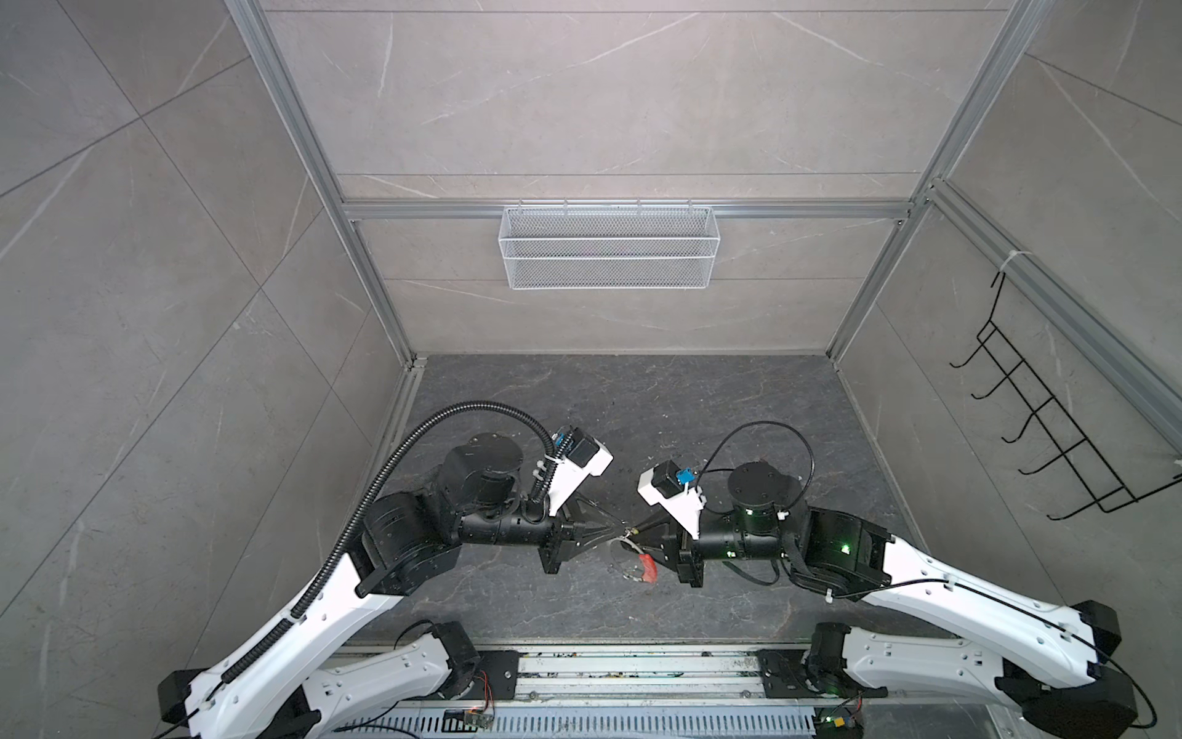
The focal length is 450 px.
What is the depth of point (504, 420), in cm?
109.3
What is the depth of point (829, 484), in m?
0.987
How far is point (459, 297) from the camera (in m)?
1.117
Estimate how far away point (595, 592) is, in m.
0.839
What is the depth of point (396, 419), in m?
1.127
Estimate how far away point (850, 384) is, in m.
1.228
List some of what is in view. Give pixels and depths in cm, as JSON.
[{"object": "aluminium base rail", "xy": [566, 692], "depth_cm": 74.5}]
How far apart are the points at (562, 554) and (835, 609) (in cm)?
63.0
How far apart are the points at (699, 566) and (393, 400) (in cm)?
96.5
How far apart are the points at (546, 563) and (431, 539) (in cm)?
12.8
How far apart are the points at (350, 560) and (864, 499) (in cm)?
97.1
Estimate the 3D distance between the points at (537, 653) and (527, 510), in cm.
44.9
